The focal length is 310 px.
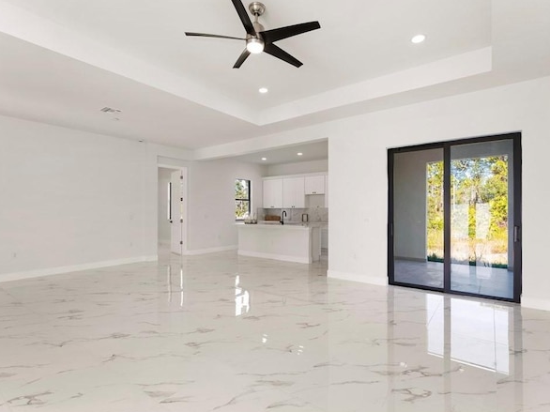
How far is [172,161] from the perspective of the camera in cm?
823

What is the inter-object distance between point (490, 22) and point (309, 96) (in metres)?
2.57

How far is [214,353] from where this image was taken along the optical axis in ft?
8.69

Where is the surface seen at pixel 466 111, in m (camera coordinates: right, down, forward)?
(2.63, -1.29, 4.27)

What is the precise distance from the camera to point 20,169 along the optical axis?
223 inches

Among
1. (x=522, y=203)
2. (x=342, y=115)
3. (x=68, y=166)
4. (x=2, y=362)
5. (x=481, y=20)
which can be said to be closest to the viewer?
(x=2, y=362)

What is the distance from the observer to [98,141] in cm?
676

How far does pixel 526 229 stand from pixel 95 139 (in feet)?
25.2

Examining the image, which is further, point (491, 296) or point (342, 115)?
point (342, 115)

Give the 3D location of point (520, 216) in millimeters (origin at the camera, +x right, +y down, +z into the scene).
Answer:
(3129, 134, 3940)

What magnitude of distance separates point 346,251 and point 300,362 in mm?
3257

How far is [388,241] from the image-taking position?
199 inches

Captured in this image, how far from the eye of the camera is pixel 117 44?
3.57m

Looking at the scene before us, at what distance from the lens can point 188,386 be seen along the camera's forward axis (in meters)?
2.15

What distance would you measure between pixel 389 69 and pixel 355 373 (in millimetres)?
3636

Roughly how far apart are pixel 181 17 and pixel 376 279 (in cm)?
447

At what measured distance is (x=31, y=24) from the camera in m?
3.06

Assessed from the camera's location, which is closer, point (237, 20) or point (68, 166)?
point (237, 20)

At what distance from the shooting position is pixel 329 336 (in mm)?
2993

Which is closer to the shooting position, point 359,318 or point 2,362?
point 2,362

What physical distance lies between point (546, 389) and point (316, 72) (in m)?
3.92

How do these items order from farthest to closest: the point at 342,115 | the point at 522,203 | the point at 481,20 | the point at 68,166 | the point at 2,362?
1. the point at 68,166
2. the point at 342,115
3. the point at 522,203
4. the point at 481,20
5. the point at 2,362

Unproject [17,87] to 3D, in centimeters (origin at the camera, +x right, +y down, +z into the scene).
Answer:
(-336, -154, 420)
